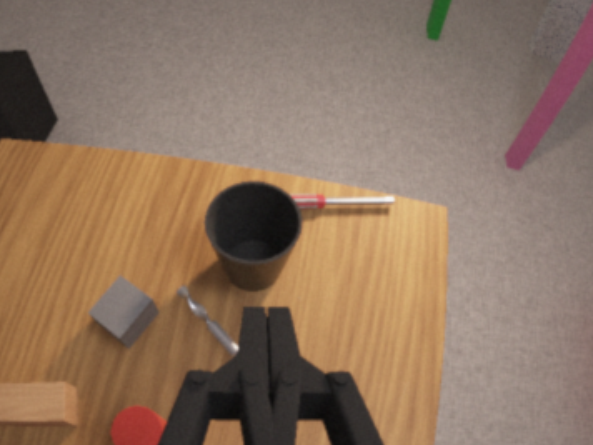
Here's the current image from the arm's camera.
How far is the screwdriver at column 320, row 200 from me, looking through this camera?
Answer: approximately 0.488 m
Are the camera and the cylinder at column 137, row 432 separated by more than 0.18 m? Write 1 for yes and 0 for no.
Answer: 1
What's the depth of the block at column 124, row 312 in this frame?
Answer: approximately 0.384 m
Could you check if the cup at column 254, row 232 is closer to the camera than 0.72 m? Write 1 for yes and 0 for no.
Answer: 1
Estimate the camera's range to the surface at column 308, row 9.
Answer: approximately 2.219 m
Which sits in front relative to the camera, the surface at column 24, row 239 or the surface at column 522, row 385?
Answer: the surface at column 24, row 239
Between the surface at column 142, row 444 and the surface at column 578, row 272, which is at greater depth?
Answer: the surface at column 578, row 272
